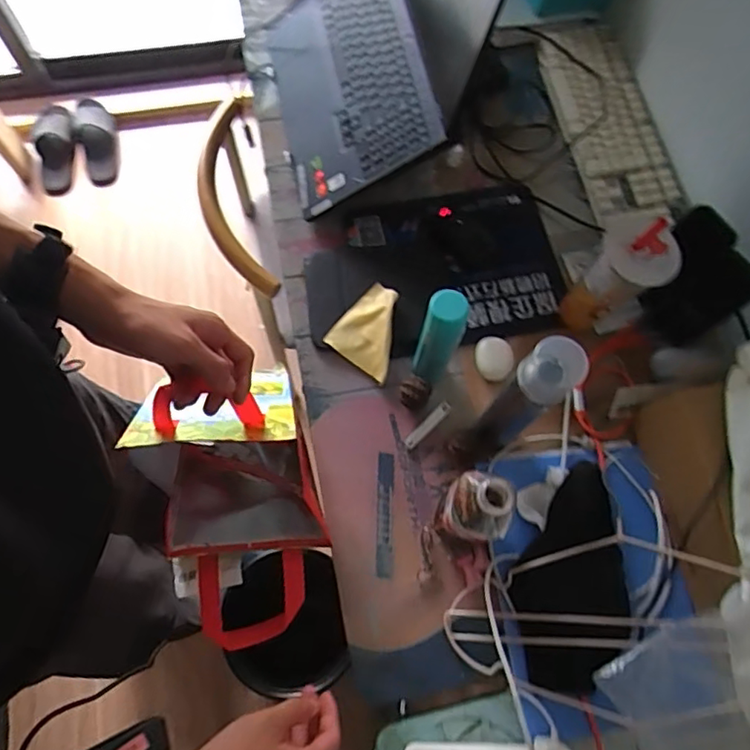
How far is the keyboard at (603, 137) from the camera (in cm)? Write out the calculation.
Edge pixels: (568, 28), (641, 208)
Real span: about 30.4 cm
Apparent span = sqrt((641 - 568)^2 + (208 - 28)^2) = 194 px
Focal length: about 580 px
Depth = focal length * real span / apparent span = 580 * 30.4 / 194 = 90.9 cm
